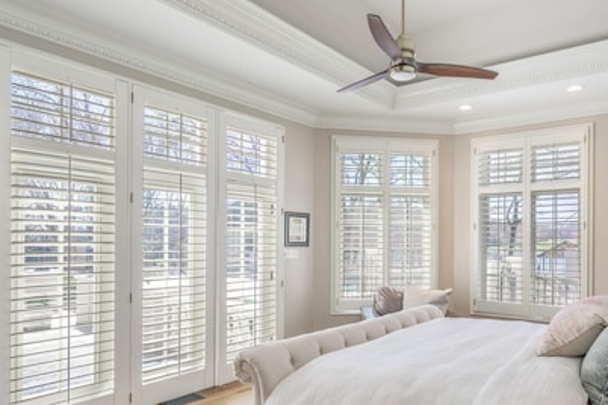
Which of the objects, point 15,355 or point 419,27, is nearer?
point 15,355

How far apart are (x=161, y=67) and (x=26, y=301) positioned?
1.98 metres

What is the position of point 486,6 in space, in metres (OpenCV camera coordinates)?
(1.81, -1.91, 4.29)

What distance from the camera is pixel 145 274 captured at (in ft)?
11.7

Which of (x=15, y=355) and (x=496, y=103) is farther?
(x=496, y=103)

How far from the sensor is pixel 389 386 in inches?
64.5

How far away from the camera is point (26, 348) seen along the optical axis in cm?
295

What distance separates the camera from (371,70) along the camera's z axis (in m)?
4.58

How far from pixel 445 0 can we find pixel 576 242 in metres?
2.76

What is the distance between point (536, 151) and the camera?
455 centimetres

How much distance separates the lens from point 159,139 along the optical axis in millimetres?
3749

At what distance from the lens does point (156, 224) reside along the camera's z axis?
3.66 metres

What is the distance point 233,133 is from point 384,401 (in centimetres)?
322

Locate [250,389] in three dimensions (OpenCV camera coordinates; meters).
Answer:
(-0.47, 1.68, 3.84)

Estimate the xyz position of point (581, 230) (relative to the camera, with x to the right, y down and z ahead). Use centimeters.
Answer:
(287, 29, 417)

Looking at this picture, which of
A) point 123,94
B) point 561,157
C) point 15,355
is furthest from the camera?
point 561,157

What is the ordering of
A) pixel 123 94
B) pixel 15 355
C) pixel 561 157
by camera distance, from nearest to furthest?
pixel 15 355 → pixel 123 94 → pixel 561 157

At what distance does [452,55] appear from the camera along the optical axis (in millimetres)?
4612

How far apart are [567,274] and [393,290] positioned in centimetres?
183

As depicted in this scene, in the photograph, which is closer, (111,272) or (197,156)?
(111,272)

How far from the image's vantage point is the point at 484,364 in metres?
1.83

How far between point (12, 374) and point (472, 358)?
279 cm

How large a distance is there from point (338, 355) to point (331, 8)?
333 centimetres
